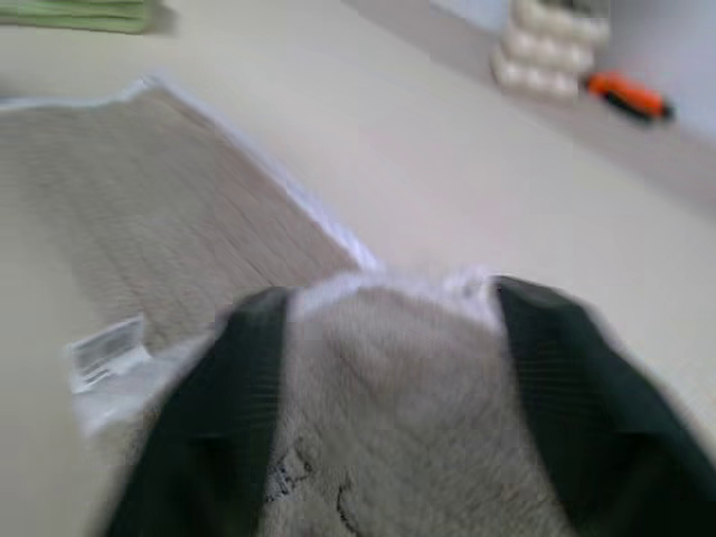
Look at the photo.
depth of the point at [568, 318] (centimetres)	7.6
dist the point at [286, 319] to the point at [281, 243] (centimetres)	10.5
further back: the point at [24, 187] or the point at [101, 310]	point at [24, 187]
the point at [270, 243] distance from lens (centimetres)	19.7
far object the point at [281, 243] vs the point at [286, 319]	point at [281, 243]
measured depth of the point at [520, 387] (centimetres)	8.7
